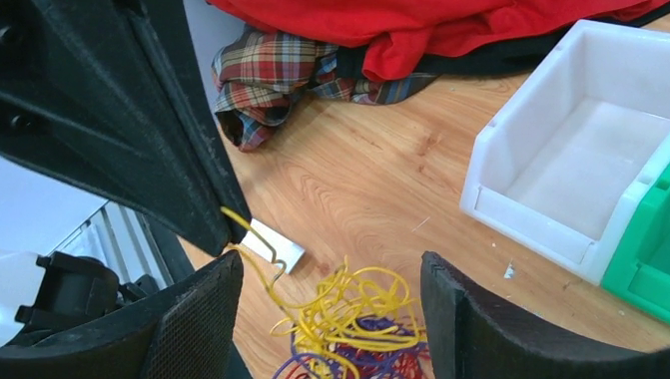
[INFO] range to point (583, 195): 34.7 cm.
[INFO] less depth (point (15, 1) vs point (436, 222)): Point (15, 1).
[INFO] range to point (413, 81): 50.2 cm.
[INFO] point (263, 258) camera distance: 46.4 cm.
[INFO] range to point (490, 150): 33.4 cm.
[INFO] distance camera to point (131, 231): 61.1 cm.
[INFO] distance between point (413, 81) and point (490, 150): 19.5 cm.
[INFO] Euclidean point (583, 195)–point (436, 222): 12.4 cm.
